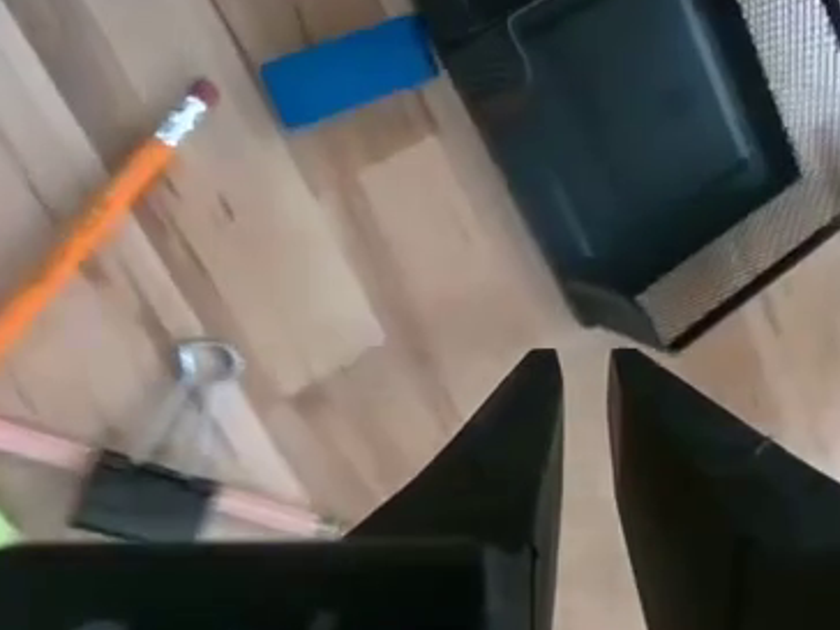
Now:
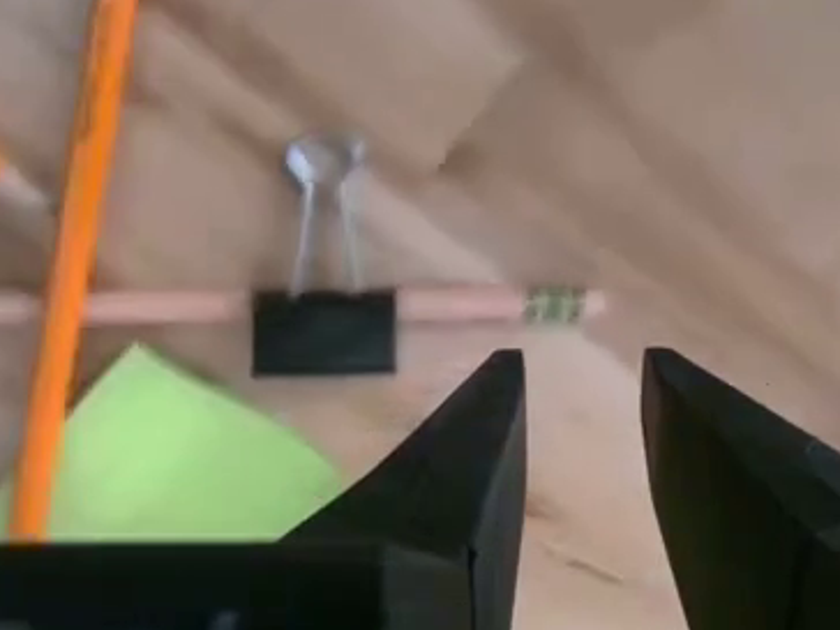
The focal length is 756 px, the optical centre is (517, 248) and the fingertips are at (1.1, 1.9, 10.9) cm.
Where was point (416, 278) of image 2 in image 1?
[240, 481]
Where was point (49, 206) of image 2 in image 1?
out of view
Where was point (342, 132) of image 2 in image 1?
[231, 347]
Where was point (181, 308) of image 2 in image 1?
[29, 444]
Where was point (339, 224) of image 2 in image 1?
[197, 418]
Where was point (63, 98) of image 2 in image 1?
[33, 251]
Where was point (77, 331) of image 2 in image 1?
out of view
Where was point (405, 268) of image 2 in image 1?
[233, 471]
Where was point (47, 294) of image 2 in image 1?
out of view
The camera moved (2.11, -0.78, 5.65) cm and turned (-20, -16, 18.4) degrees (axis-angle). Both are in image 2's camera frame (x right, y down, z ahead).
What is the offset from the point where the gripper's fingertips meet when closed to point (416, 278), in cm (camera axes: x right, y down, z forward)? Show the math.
Same point in image 1: (240, 481)
Lens distortion: small
Corrected for the turn = (240, 481) rotated by (20, 16, -18.4) degrees = (507, 243)
Disparity in x = 507 - 416 = 91 px
Pixels from centre = 507 - 517 = -10 px
Depth = (focal length * move right - pixels from centre * move ahead) / disparity = (756 * 2.11 - (-10) * 5.65) / 91 = (1595.16 - (-56.5)) / 91 = 1651.66 / 91 = 18.2 cm
Right of the camera = (x - centre x) * depth / focal length = (416 - 517) * 18.2 / 756 = -2.4 cm
Down from the camera = (y - centre y) * depth / focal length = (278 - 248) * 18.2 / 756 = 0.7 cm
From the fingertips = (right, down, depth) - fingertips = (-2.4, 0.7, 18.2) - (1.1, 1.9, 10.9) = (-3.5, -1.2, 7.3) cm
Is that point where the fingertips would close? no
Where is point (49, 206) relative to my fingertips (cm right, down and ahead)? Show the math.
Same point in image 1: out of view, so can't triangulate
Depth by eye: about 16.0 cm
Right of the camera = (x - centre x) * depth / focal length = (49 - 517) * 16.0 / 756 = -9.9 cm
Down from the camera = (y - centre y) * depth / focal length = (206 - 248) * 16.0 / 756 = -0.9 cm
From the fingertips = (right, down, depth) - fingertips = (-9.9, -0.9, 16.0) - (1.1, 1.9, 10.9) = (-11.0, -2.8, 5.1) cm
Is that point where the fingertips would close? no
